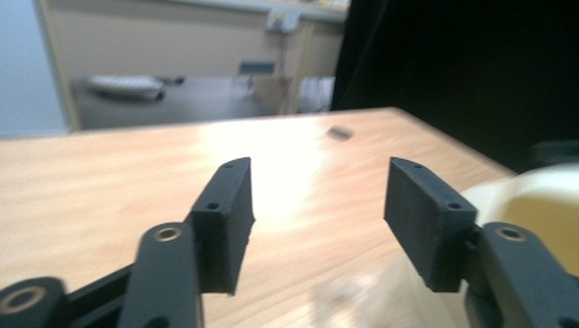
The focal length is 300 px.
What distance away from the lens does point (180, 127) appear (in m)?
0.491

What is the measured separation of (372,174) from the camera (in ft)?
1.566

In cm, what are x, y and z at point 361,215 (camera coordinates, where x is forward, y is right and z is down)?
(38.7, 9.3, 6.6)

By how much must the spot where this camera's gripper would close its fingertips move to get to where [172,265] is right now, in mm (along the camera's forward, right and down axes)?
(-56, -32, 12)

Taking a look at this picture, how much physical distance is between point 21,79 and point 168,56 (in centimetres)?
55.1

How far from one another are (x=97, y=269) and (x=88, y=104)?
173.1 centimetres

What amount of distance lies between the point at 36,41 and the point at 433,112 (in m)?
1.643

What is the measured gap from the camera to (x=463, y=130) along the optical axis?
4.088 feet

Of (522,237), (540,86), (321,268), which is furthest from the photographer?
(540,86)

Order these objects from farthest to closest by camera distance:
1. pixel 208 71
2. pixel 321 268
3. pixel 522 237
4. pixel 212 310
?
pixel 208 71
pixel 321 268
pixel 212 310
pixel 522 237

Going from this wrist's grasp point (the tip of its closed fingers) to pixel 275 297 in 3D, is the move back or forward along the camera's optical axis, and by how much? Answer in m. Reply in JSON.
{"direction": "forward", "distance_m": 0.153}

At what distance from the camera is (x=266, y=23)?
149.2cm

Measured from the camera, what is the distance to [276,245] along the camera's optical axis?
0.318 metres

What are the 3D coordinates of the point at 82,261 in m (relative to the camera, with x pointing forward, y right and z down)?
(0.261, -0.184, 0.086)

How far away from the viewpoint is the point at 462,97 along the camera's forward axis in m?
1.233

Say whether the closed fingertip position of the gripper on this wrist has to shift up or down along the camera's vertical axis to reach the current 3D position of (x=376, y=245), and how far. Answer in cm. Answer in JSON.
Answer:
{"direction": "down", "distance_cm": 8.7}

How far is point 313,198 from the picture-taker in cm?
39.5

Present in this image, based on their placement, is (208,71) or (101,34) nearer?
(101,34)

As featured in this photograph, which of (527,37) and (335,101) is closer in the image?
(527,37)

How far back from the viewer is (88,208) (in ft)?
1.025

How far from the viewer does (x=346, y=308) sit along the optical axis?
0.270 m

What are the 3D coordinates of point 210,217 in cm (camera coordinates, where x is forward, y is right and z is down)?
(7.3, -1.9, 1.3)

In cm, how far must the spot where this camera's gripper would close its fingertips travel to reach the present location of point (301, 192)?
29.2

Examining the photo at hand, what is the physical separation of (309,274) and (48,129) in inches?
56.96

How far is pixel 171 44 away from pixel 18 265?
1292 millimetres

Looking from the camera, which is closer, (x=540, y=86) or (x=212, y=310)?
(x=212, y=310)

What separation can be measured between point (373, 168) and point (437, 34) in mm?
1121
